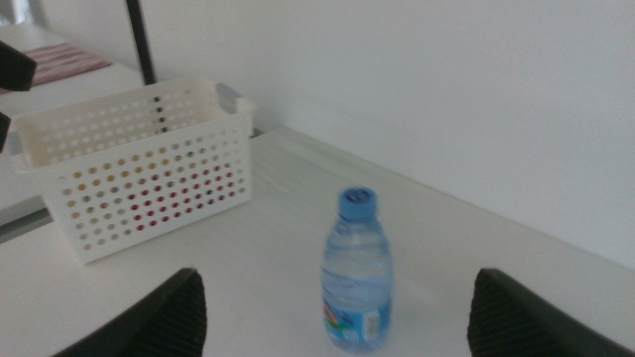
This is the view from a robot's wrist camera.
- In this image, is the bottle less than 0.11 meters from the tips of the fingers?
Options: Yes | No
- No
